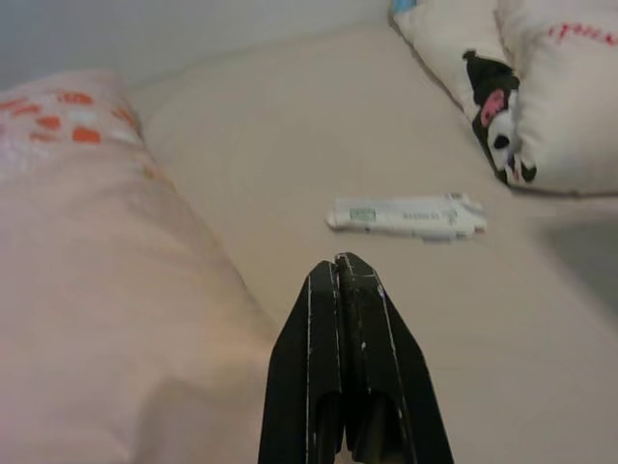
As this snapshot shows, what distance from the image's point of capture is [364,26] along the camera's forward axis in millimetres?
835

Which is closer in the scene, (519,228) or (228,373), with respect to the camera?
(228,373)

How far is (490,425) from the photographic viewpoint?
0.863ft

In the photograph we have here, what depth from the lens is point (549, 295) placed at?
1.063 ft

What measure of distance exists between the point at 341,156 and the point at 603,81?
10.63 inches

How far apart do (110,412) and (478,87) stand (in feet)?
1.708

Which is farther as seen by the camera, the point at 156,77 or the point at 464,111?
the point at 156,77

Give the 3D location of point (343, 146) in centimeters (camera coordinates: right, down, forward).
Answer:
(3.7, -11.5, 51.6)

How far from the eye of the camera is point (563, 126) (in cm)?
36.5

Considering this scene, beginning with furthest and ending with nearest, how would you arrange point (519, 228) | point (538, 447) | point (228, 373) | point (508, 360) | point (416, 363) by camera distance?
point (519, 228), point (508, 360), point (538, 447), point (228, 373), point (416, 363)

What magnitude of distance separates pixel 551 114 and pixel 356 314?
38.5 cm

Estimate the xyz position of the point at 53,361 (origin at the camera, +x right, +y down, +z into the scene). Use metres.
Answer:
(-0.129, 0.062, 0.195)

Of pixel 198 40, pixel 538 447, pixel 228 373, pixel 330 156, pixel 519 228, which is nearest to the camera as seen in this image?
pixel 228 373

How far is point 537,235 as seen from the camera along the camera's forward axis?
0.369 m

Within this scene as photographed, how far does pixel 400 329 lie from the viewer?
0.243 ft

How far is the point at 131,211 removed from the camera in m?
0.272

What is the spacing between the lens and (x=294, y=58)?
0.771 m

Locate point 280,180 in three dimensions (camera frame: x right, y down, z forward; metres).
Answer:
(-0.041, -0.066, 0.479)

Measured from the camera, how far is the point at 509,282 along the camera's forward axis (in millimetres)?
336

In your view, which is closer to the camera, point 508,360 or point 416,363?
point 416,363

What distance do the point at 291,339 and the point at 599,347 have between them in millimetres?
308

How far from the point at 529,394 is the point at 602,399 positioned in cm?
4.5

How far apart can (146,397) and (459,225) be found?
0.298m
